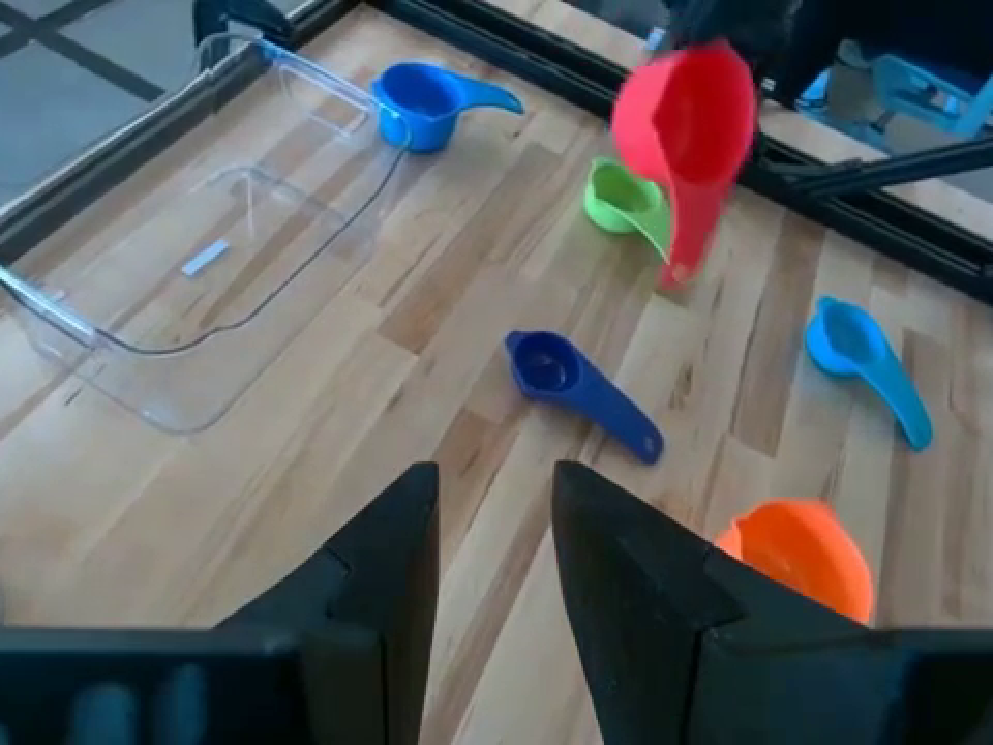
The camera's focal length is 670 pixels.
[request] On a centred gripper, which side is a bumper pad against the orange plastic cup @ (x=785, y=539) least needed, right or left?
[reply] left
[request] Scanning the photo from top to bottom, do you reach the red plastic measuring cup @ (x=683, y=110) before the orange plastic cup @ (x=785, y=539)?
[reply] yes
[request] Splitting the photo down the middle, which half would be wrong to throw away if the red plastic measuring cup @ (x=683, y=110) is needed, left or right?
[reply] right
